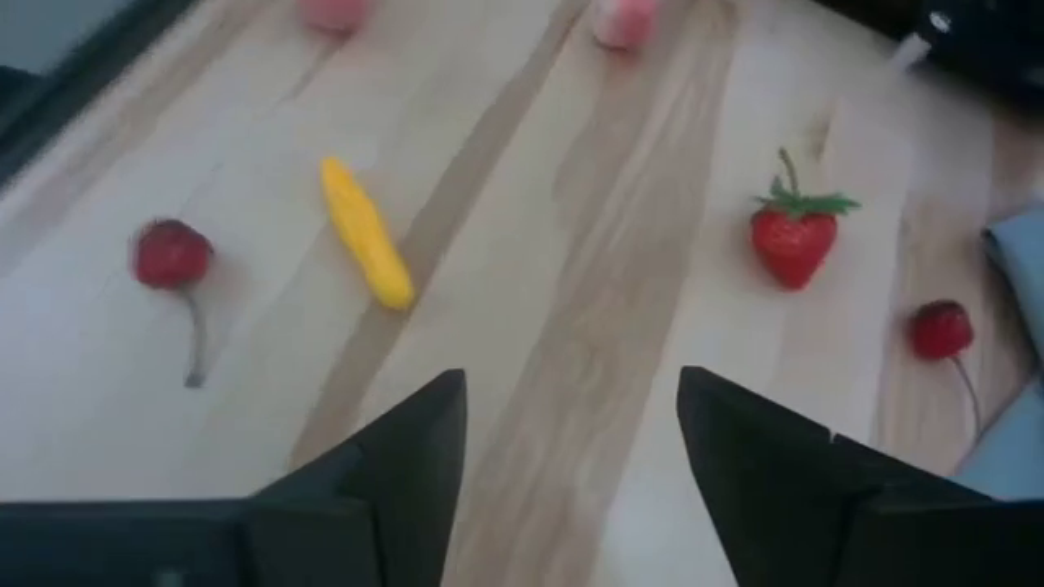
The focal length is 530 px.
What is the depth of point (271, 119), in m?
0.21
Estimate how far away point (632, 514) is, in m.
0.18
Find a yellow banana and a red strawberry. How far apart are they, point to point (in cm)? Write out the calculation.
Yellow banana: pixel (353, 211), depth ≈ 18.7 cm
Red strawberry: pixel (791, 222), depth ≈ 20.5 cm
Difference in the image plane ≈ 16.5 cm
Depth difference = 20.5 - 18.7 = 1.8 cm
Straight-line distance = √(difference in the image plane² + depth difference²) = √(16.5² + 1.8²) = 16.6 cm
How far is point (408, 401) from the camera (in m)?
0.09
